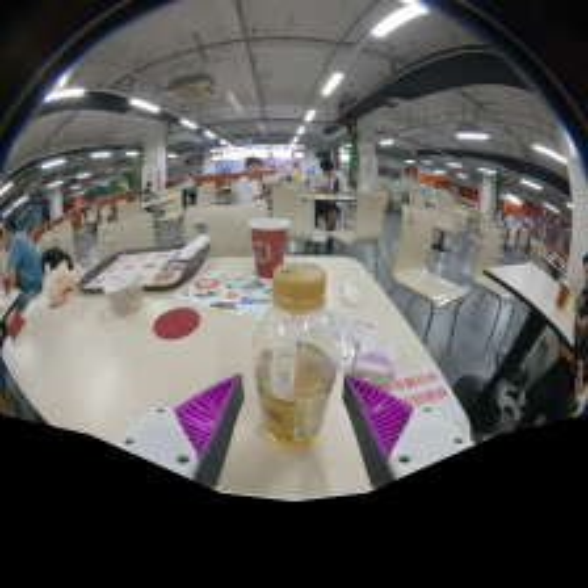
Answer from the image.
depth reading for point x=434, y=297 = 1.07 metres.
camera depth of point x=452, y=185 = 6.21 metres.
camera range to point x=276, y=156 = 6.93 metres.
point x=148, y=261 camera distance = 0.60 metres.
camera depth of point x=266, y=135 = 6.59 metres.
